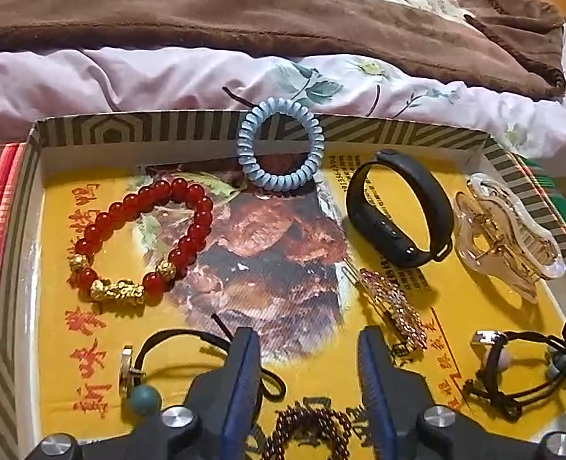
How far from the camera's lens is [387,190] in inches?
10.44

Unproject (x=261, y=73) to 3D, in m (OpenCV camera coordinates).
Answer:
(-0.025, -0.172, 0.430)

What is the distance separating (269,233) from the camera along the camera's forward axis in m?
0.217

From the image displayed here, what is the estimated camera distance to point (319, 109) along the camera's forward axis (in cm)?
44.3

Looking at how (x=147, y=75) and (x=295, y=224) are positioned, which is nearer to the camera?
(x=295, y=224)

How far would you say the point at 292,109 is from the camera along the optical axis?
0.233 metres

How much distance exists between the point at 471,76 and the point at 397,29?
17.3 centimetres

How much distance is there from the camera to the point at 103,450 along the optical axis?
71 mm

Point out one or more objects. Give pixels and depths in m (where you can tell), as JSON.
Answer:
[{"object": "blue coil hair tie", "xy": [281, 145]}, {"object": "shallow cardboard tray", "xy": [157, 129], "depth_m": 0.220}, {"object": "black band", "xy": [397, 209]}, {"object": "red bead bracelet", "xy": [147, 236]}, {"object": "rhinestone clip", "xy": [394, 306], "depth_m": 0.200}, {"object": "dark bead strand", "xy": [301, 459]}]

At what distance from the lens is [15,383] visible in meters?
0.124

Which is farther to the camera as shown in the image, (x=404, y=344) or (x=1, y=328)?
(x=404, y=344)

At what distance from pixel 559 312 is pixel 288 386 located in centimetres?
20.1

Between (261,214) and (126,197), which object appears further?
(261,214)

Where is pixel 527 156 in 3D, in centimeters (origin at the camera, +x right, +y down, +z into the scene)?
(40.4, -12.3, 58.6)

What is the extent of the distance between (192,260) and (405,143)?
0.178 metres

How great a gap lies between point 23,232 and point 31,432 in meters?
0.090

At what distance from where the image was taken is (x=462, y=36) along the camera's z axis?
0.776 meters

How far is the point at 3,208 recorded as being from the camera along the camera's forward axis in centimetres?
19.0
